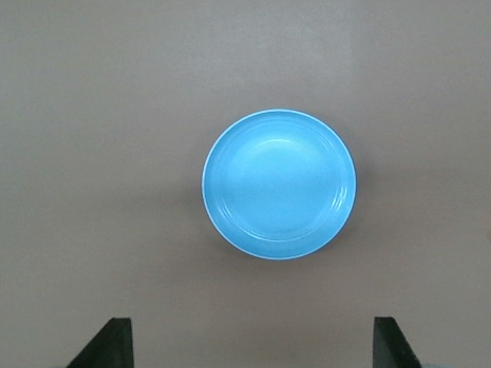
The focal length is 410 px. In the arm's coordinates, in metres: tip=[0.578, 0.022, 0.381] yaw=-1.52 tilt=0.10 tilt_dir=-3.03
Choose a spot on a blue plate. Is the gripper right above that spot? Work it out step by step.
Blue plate: pixel (278, 178)
Going straight down, the gripper lands at: (270, 164)
Gap right in the image: about 0.010 m
Gap up in the image: about -0.019 m
Image right, in the arm's axes = (cos(yaw), sin(yaw)) = (cos(-1.52), sin(-1.52)) = (0.051, -0.999)
Image up, in the arm's axes = (-sin(yaw), cos(yaw)) = (0.999, 0.051)
Move = gap right * image right + gap up * image up = 0.010 * (0.051, -0.999) + (-0.019) * (0.999, 0.051) = (-0.018, -0.011) m
New position = tip + move = (0.578, 0.022) + (-0.018, -0.011) = (0.560, 0.011) m
Distance to move = sqrt((-0.018)^2 + (-0.011)^2) = 0.021 m
Lined up (within 0.02 m)? 0.021 >= 0.02, so no
